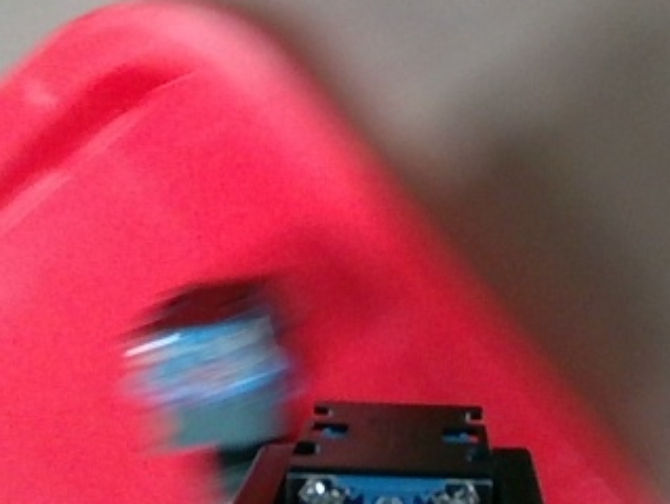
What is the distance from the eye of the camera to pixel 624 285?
0.742 ft

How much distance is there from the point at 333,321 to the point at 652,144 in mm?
105

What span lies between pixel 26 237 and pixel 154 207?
0.041 metres

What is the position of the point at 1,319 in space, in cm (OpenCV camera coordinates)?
(-10.1, 2.0, 26.7)

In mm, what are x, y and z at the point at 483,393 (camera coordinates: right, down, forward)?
(46, 43, 248)

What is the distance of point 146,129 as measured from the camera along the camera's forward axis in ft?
0.752

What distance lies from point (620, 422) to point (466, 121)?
0.107 meters

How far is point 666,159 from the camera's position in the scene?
0.208 meters

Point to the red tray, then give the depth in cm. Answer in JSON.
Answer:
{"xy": [17, 281], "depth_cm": 25.9}

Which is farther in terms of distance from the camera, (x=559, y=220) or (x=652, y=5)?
(x=559, y=220)

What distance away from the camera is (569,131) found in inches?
8.25

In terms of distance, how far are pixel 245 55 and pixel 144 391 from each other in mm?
117

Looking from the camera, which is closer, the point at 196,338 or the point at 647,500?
the point at 196,338

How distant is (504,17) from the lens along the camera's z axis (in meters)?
0.199

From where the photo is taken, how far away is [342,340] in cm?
24.9

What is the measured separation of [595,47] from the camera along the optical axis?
0.652 ft

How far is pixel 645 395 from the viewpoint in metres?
0.241

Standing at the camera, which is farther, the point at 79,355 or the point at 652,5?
the point at 79,355
